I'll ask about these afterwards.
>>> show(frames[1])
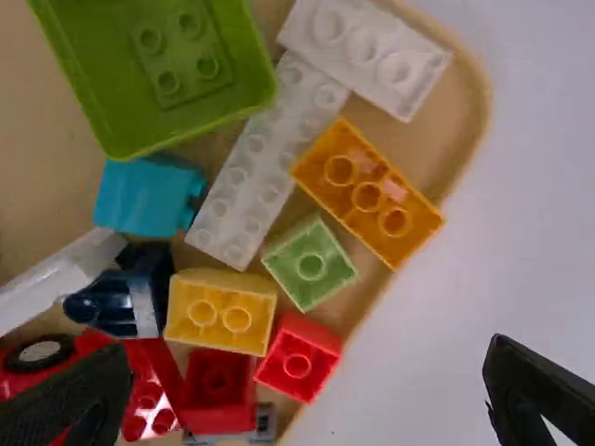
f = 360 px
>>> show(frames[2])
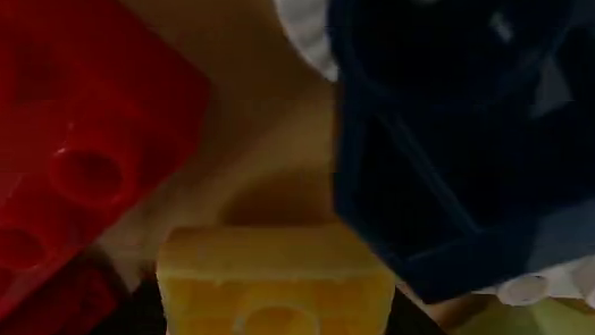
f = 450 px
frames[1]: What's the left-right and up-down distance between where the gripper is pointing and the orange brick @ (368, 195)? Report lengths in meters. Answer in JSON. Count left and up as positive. {"left_m": -0.026, "up_m": 0.016}
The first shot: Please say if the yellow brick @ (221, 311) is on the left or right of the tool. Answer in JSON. {"answer": "left"}
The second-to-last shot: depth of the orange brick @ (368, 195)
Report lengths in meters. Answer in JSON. {"answer_m": 0.155}
